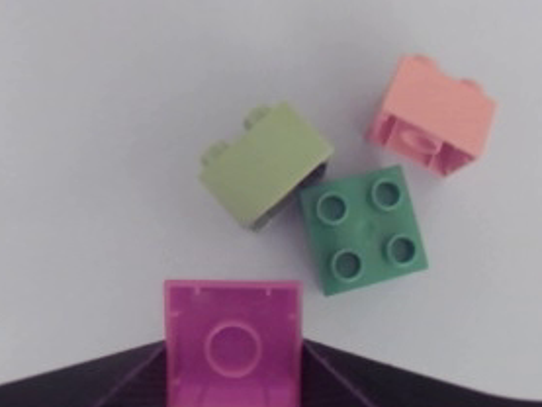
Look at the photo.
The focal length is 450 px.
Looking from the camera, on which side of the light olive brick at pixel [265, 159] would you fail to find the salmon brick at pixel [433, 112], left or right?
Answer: left
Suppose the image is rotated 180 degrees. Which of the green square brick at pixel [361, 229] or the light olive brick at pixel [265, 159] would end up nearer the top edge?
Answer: the green square brick
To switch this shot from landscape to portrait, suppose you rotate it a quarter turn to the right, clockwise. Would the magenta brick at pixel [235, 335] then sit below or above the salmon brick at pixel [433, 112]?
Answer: above
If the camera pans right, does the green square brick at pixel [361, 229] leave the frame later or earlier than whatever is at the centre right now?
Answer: later
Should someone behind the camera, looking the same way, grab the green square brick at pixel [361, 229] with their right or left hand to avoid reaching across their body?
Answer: right
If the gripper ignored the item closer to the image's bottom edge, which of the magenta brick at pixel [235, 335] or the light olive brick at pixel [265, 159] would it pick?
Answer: the light olive brick
